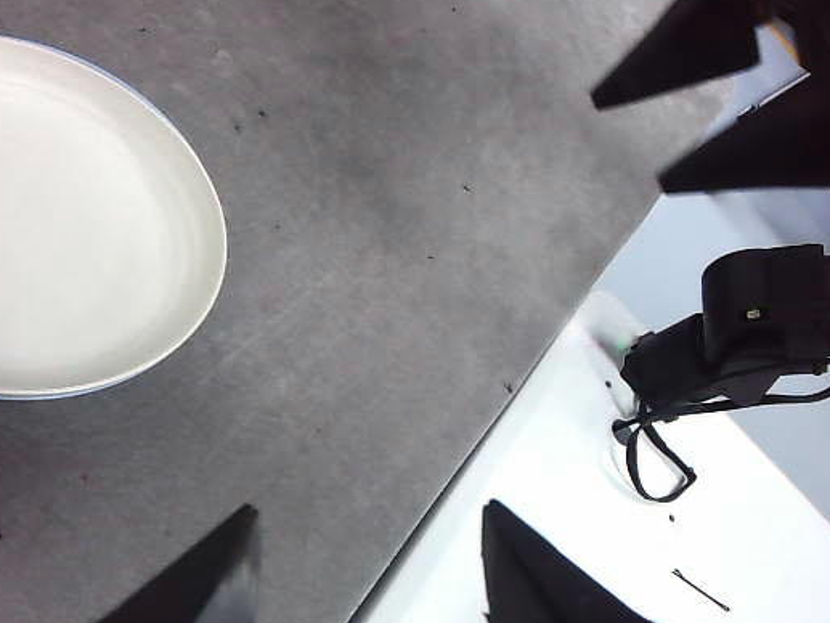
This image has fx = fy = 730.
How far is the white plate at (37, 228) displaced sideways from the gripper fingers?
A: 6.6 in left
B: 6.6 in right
A: 6.6 in left
